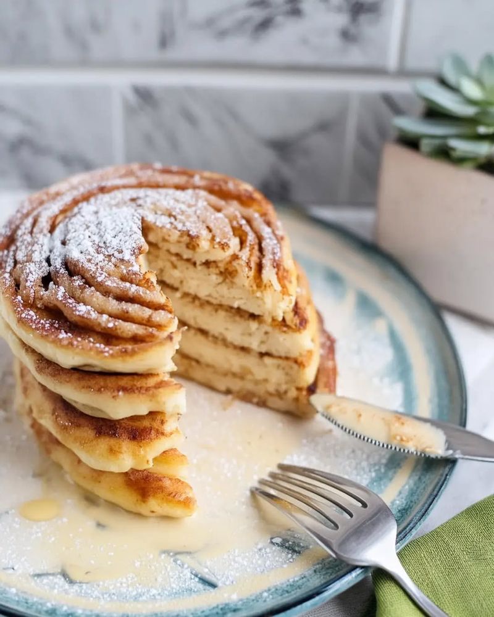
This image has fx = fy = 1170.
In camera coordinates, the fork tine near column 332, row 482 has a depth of 48.2 centimetres.
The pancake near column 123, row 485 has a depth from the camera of 48.1 centimetres.
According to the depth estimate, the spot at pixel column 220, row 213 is 54.7 centimetres from the camera.
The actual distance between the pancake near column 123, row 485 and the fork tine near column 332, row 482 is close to 8.6 centimetres.
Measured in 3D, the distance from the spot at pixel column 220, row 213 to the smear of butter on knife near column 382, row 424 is 12.5 centimetres.
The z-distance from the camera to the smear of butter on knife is 50.8 centimetres.
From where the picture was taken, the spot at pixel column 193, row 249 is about 53.1 centimetres away.
